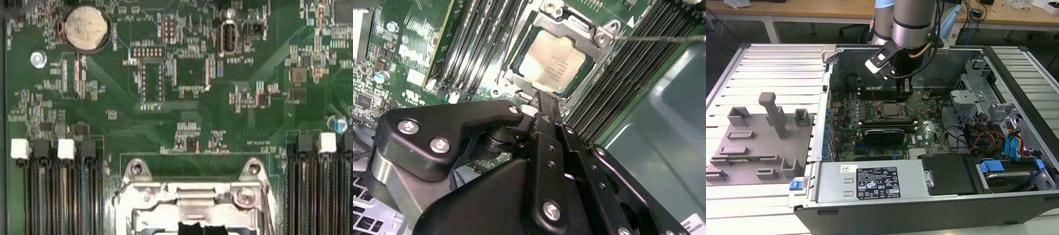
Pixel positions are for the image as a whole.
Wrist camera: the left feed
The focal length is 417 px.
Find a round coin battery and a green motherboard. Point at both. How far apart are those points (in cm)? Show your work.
Round coin battery: pixel (87, 27), depth ≈ 19.3 cm
Green motherboard: pixel (190, 88), depth ≈ 20.0 cm
Difference in the image plane ≈ 5.6 cm
Depth difference = 20.0 − 19.3 = 0.7 cm
Total distance = √(difference in the image plane² + depth difference²) = √(5.6² + 0.7²) = 5.6 cm
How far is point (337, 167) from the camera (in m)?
0.20
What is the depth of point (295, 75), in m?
0.20
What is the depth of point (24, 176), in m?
0.20
